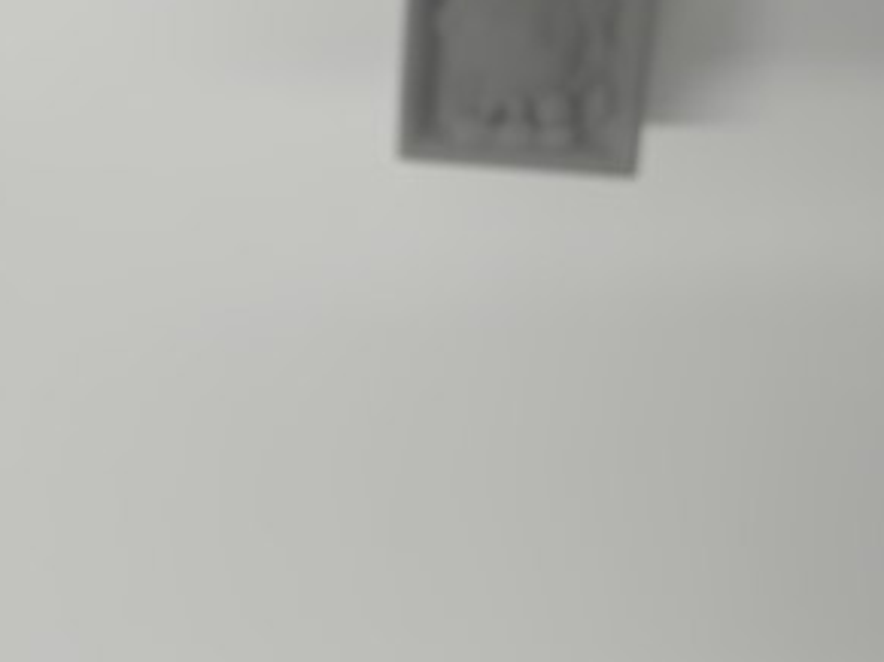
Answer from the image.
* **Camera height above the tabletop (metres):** 0.381
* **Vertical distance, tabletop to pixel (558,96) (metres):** 0.050
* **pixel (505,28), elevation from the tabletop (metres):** 0.050
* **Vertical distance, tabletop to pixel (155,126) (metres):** 0.000
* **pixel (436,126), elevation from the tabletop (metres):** 0.050
